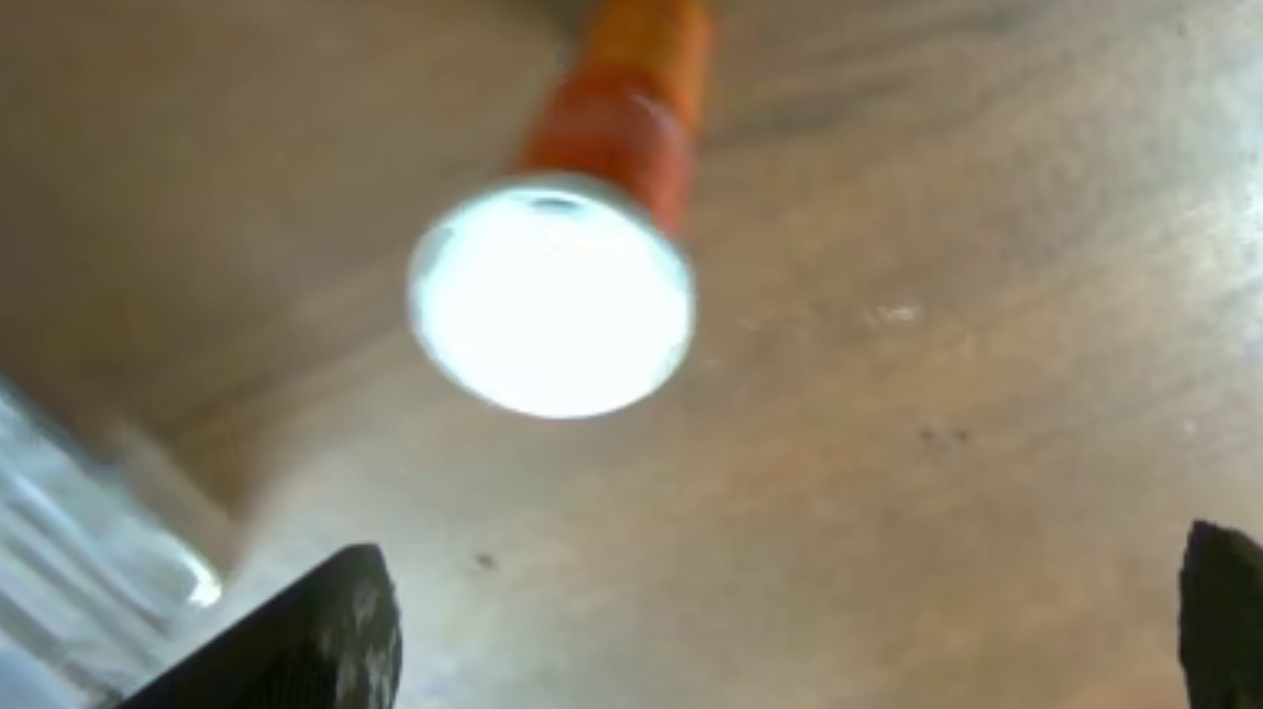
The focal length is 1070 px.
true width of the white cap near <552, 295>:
35 mm.
